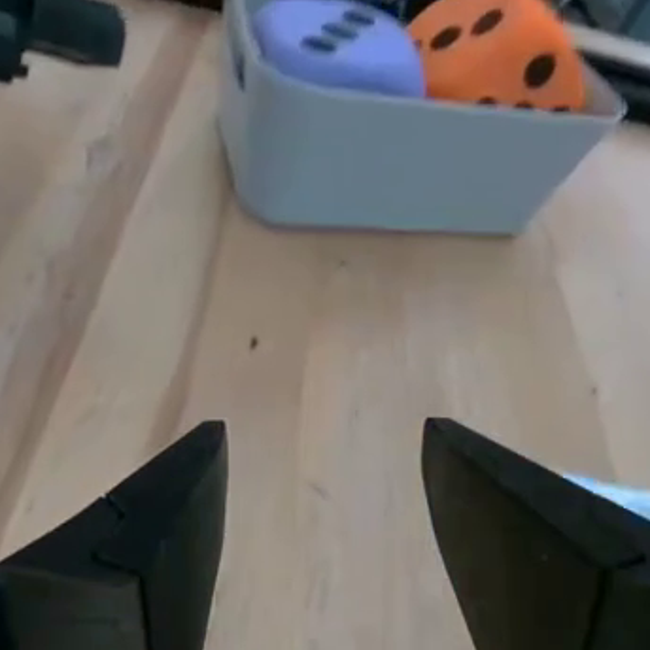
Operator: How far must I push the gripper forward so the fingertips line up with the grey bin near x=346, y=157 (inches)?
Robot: 8.0
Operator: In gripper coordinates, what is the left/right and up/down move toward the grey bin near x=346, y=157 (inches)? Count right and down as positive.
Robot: (1.1, -1.4)
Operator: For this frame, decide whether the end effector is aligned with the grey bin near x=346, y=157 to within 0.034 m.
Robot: No.
